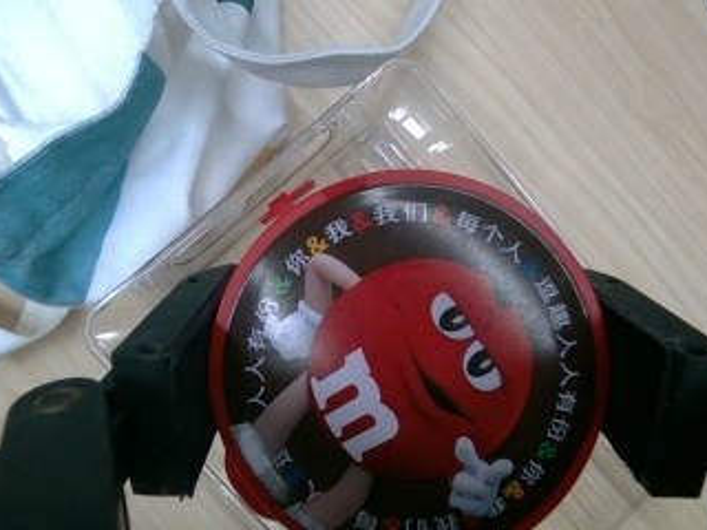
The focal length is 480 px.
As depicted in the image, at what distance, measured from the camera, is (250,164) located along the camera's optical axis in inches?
8.58

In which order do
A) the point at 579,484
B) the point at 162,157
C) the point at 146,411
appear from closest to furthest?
1. the point at 146,411
2. the point at 162,157
3. the point at 579,484

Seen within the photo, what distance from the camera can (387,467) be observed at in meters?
0.075

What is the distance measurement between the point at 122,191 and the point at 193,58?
5.9 cm

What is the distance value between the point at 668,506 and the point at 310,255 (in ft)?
0.966

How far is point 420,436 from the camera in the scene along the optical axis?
2.94 inches

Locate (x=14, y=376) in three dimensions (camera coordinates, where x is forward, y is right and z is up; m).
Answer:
(0.236, -0.168, -0.055)

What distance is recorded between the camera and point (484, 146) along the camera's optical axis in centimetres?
25.2

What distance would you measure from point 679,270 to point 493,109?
5.50 inches

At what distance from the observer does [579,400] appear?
7.5 centimetres

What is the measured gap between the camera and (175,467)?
0.068 metres

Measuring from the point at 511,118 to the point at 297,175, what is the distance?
0.122 metres

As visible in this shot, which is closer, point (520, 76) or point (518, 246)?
point (518, 246)

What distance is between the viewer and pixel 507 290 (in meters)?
0.075

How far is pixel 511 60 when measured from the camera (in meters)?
0.265

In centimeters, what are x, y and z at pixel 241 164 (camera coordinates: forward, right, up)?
(21.1, -4.9, 4.4)

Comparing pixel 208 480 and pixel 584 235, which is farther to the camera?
pixel 584 235

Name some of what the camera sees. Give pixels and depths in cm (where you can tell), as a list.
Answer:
- round red tin (407, 354): 7.5 cm
- bench (604, 142): 26.8 cm
- clear plastic tray (374, 133)
